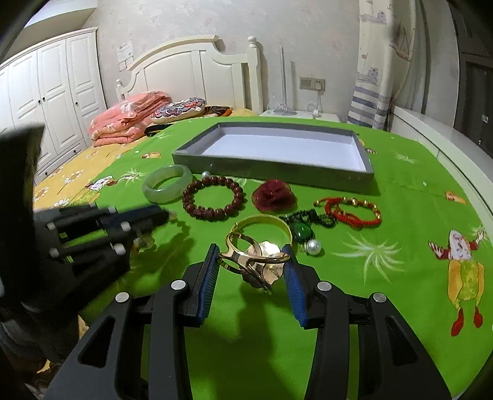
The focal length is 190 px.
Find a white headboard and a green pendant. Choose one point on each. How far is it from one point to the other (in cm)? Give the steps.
White headboard: at (185, 67), depth ≈ 116.2 cm
Green pendant: at (302, 232), depth ≈ 17.3 cm
Difference across the image ≈ 123.4 cm
Depth difference = 116.2 − 17.3 = 98.9 cm
Straight-line distance = √(difference across the image² + depth difference²) = √(123.4² + 98.9²) = 158.1 cm
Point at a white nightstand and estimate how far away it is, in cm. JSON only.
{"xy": [303, 113], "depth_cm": 111.6}
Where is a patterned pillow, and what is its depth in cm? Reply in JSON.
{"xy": [190, 107], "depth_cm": 100.4}
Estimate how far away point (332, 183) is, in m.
0.220
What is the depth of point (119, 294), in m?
0.063
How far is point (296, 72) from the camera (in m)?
1.023
